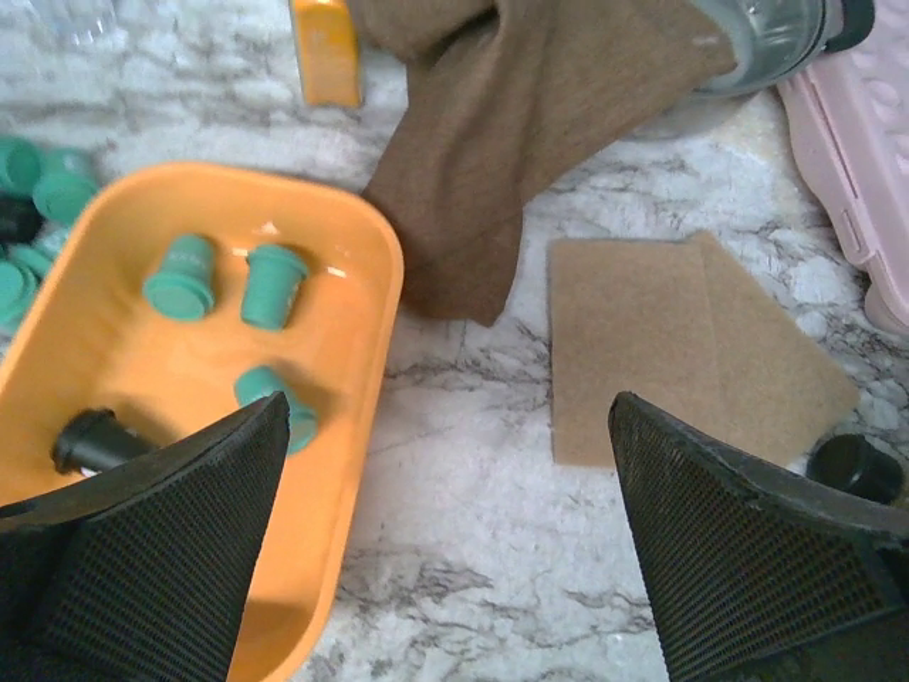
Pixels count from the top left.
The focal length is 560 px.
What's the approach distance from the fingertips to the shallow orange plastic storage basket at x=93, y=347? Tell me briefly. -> Still 4.0in.
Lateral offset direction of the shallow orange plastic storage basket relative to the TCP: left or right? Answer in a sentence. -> I'm going with left.
